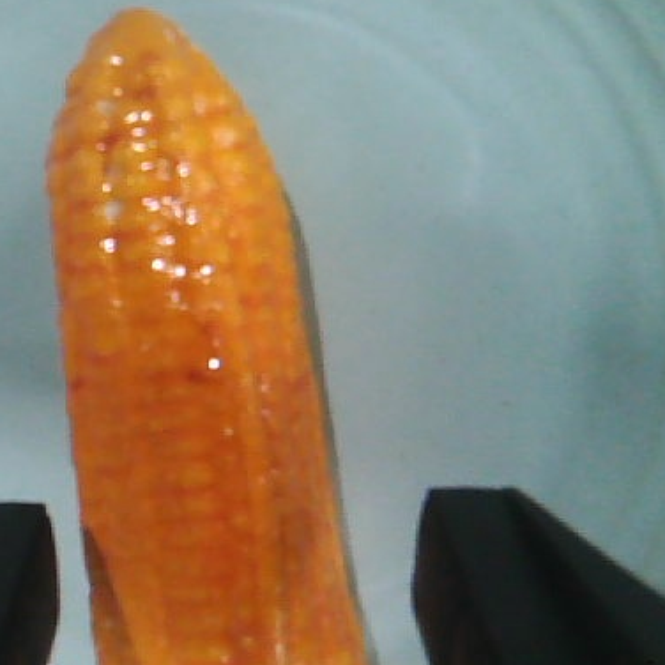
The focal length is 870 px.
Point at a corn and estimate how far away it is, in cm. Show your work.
Pixel: (229, 635)
Edge pixels: (70, 413), (316, 377)
Apparent size = √((316 - 70)² + (413 - 377)²) = 249 px
Actual size ≈ 3.8 cm
Depth = focal length × actual size / apparent size = 870 × 3.8 / 249 = 13.3 cm
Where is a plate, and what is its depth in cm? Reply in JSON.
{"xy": [524, 114], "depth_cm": 14.0}
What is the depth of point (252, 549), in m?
0.122
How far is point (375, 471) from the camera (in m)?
0.154
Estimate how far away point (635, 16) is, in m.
0.130
